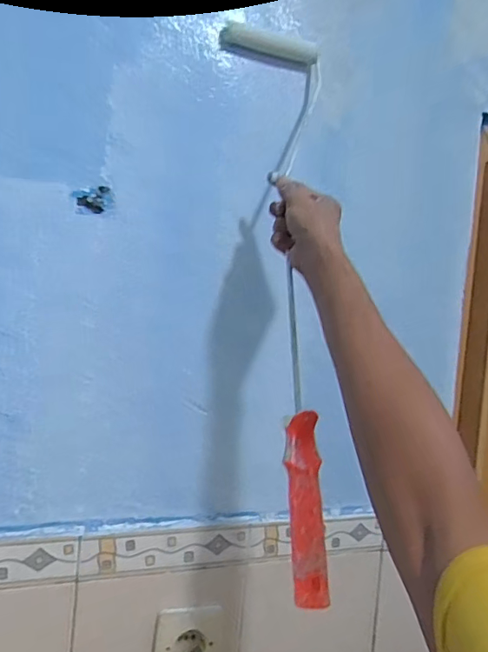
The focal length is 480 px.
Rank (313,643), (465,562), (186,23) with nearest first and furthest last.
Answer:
(465,562) < (186,23) < (313,643)

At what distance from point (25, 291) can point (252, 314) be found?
25.5 centimetres

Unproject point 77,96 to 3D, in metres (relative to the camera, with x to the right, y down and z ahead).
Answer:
(-0.176, -0.244, 0.513)

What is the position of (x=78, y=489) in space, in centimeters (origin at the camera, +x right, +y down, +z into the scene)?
(-18.4, 18.2, 53.7)

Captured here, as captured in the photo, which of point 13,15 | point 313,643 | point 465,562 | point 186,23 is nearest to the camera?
point 465,562

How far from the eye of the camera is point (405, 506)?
0.313m

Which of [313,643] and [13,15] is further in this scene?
[313,643]

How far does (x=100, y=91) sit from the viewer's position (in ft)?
1.704

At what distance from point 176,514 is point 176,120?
454 mm

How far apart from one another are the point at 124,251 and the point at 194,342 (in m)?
0.130

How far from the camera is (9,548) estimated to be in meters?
0.502

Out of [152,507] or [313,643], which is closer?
[152,507]

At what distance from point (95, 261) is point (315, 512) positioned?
34.1 centimetres

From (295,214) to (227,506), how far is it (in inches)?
14.22

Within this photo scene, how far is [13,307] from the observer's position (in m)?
0.502

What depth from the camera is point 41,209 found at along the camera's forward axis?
0.507m

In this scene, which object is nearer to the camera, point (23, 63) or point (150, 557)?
point (23, 63)

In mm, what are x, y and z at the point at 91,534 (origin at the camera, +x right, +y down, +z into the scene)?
(-167, 228, 530)

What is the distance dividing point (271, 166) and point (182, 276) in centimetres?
17.3

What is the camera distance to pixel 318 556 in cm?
40.2

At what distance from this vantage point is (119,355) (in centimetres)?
54.3

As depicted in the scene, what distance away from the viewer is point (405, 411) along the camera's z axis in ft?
1.088

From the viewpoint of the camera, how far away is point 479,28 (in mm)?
655
